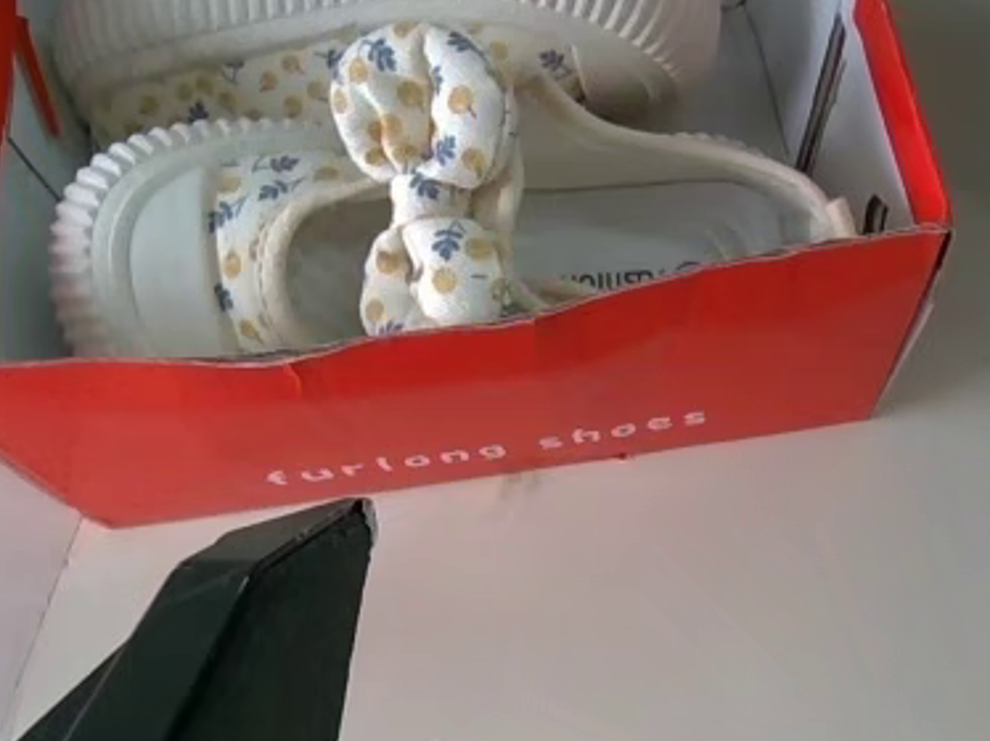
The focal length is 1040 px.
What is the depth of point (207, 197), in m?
0.21
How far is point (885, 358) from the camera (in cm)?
22.2
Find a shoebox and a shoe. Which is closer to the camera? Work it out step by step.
Shoebox: at (790, 340), depth ≈ 20.7 cm
Shoe: at (244, 35), depth ≈ 23.5 cm
Compare the depths: 20.7 < 23.5
Answer: shoebox
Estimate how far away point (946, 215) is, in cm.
18.6
